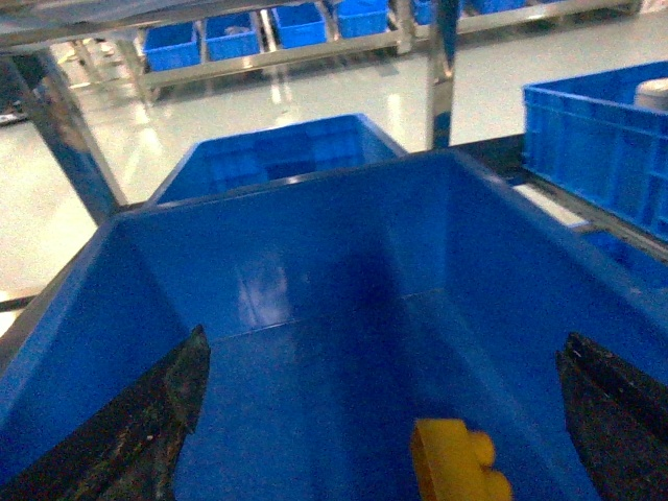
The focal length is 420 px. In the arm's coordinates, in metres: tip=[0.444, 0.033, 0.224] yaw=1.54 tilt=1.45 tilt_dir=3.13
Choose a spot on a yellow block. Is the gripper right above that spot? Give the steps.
Yellow block: pixel (456, 464)
Spot straight below the gripper: below the image
Offset right in the image ≈ 0.037 m
Offset up in the image ≈ 0.067 m
Image right, in the arm's axes = (cos(yaw), sin(yaw)) = (cos(1.54), sin(1.54)) = (0.031, 1.000)
Image up, in the arm's axes = (-sin(yaw), cos(yaw)) = (-1.000, 0.031)
Move = offset right × image right + offset up × image up = 0.037 × (0.031, 1.000) + 0.067 × (-1.000, 0.031) = (-0.066, 0.039) m
New position = tip + move = (0.444, 0.033) + (-0.066, 0.039) = (0.378, 0.072) m
Length of the move = √((-0.066)² + 0.039²) = 0.077 m
Lined up (within 0.02 m)? 0.077 ≥ 0.02, so no
